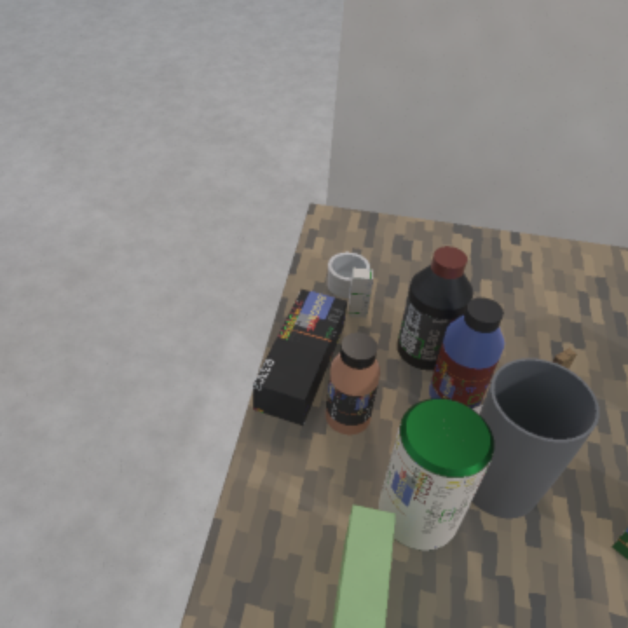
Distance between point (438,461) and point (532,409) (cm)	14.2 cm
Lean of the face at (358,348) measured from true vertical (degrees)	89 degrees
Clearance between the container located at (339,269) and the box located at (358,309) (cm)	1.3 cm
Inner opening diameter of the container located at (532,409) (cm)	7.1 cm
